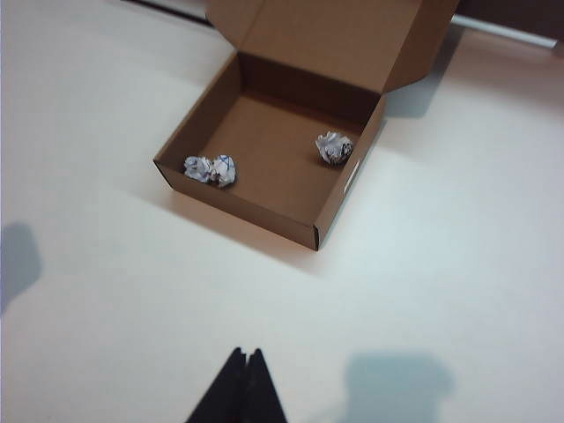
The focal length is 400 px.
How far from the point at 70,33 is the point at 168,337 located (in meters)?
0.551

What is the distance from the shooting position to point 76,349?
426 mm

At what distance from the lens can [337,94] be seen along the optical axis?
495 mm

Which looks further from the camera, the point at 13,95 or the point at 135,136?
the point at 13,95

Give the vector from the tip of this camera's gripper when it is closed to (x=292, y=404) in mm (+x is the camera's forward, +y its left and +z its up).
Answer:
(284, -14, -146)

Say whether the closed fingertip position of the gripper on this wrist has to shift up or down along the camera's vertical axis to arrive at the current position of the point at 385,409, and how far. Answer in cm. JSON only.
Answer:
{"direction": "down", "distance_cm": 14.5}

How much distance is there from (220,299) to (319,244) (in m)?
0.122

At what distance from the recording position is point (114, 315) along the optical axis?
1.439 feet

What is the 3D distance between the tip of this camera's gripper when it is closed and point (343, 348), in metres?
0.324

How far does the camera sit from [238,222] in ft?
1.557

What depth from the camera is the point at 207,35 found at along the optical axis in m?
0.631

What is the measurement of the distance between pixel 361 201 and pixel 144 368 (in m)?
0.296

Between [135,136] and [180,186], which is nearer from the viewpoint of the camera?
[180,186]

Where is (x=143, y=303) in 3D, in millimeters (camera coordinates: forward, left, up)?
(442, 158, -103)

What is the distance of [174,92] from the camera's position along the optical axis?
584 mm

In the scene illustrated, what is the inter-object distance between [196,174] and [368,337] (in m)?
0.268

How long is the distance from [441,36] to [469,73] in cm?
13.9

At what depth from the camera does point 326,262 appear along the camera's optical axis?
44.1 centimetres

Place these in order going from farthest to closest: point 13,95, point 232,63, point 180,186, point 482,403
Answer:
point 13,95 → point 232,63 → point 180,186 → point 482,403

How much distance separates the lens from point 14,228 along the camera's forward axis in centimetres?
50.6

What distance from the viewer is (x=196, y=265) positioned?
45.5 cm

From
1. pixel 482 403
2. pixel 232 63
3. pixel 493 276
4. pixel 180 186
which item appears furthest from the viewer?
pixel 232 63

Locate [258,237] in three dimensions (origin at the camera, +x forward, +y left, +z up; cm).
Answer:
(46.3, 3.3, -3.2)

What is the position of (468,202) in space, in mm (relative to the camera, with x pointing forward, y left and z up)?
(454, -205, 9)

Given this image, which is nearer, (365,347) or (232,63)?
(365,347)

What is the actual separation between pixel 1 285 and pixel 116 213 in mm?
152

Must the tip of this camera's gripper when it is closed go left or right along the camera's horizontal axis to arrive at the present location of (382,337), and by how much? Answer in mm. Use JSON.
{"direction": "right", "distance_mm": 104}
